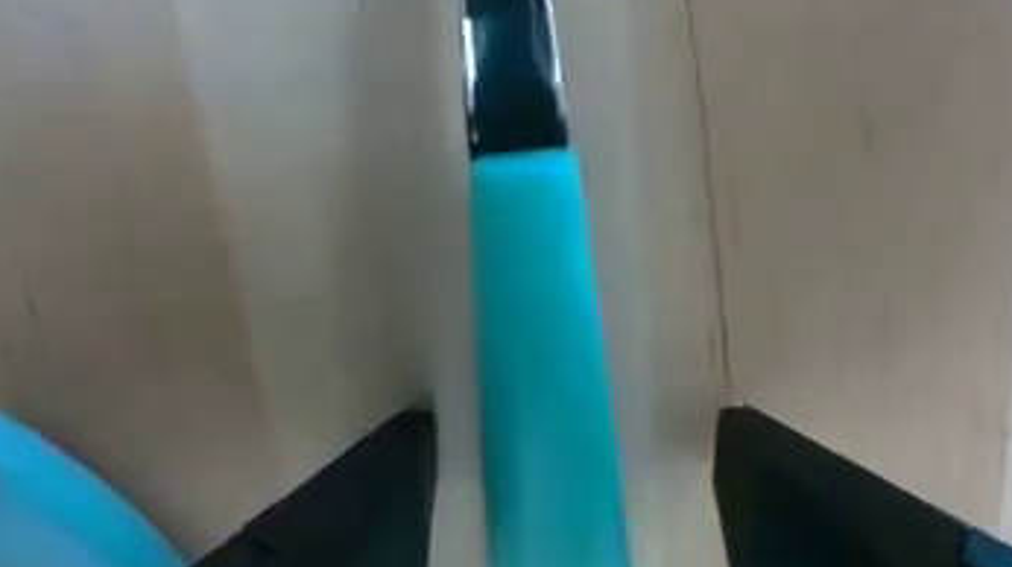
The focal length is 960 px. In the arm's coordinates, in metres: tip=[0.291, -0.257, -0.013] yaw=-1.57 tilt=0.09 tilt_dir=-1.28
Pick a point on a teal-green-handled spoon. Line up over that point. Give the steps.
Teal-green-handled spoon: at (525, 334)
Where the gripper would land: (599, 462)
Offset right in the picture ≈ -0.011 m
Offset up in the picture ≈ 0.022 m
Picture right, in the arm's axes = (cos(yaw), sin(yaw)) = (cos(-1.57), sin(-1.57)) = (0.001, -1.000)
Picture up, in the arm's axes = (-sin(yaw), cos(yaw)) = (1.000, 0.001)
Move = offset right × picture right + offset up × picture up = -0.011 × (0.001, -1.000) + 0.022 × (1.000, 0.001) = (0.022, 0.011) m
Goal = tip + move = (0.291, -0.257) + (0.022, 0.011) = (0.313, -0.246) m
Length of the move = √(0.022² + 0.011²) = 0.025 m
Lined up before moving (within 0.02 m)? 0.025 ≥ 0.02, so no
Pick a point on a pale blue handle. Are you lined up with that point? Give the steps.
Pale blue handle: at (13, 504)
Where the gripper would land: (599, 462)
Offset right in the picture ≈ -0.060 m
Offset up in the picture ≈ 0.004 m
Picture right, in the arm's axes = (cos(yaw), sin(yaw)) = (cos(-1.57), sin(-1.57)) = (0.001, -1.000)
Picture up, in the arm's axes = (-sin(yaw), cos(yaw)) = (1.000, 0.001)
Move = offset right × picture right + offset up × picture up = -0.060 × (0.001, -1.000) + 0.004 × (1.000, 0.001) = (0.004, 0.060) m
Goal = tip + move = (0.291, -0.257) + (0.004, 0.060) = (0.295, -0.197) m
Length of the move = √(0.004² + 0.060²) = 0.060 m
Lined up (within 0.02 m)? 0.060 ≥ 0.02, so no
